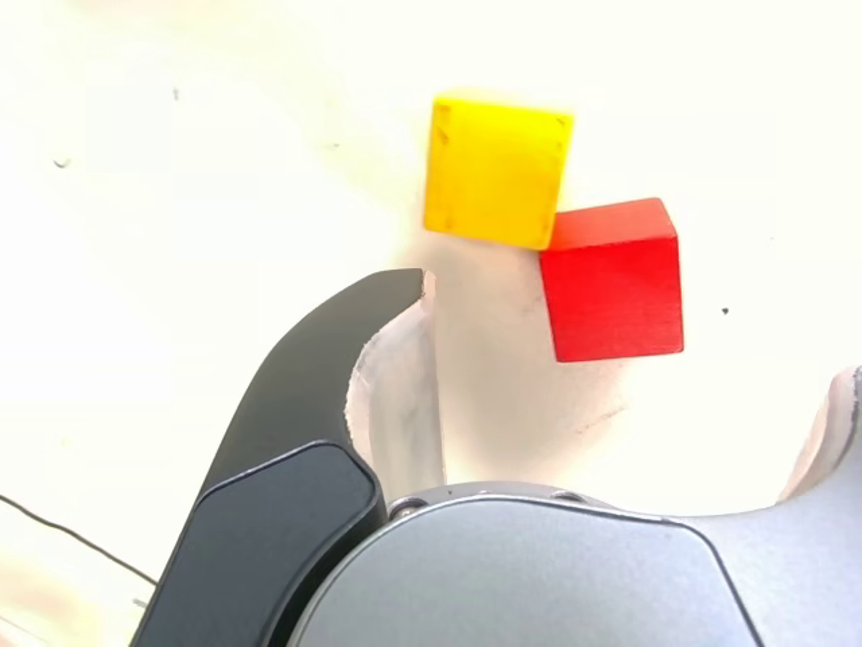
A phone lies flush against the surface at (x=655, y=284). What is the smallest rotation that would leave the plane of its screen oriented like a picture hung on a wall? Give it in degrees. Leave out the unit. 89
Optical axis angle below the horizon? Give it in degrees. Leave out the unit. 58
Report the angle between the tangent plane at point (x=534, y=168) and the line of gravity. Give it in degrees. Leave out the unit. 89
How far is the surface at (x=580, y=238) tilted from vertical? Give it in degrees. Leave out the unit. 4
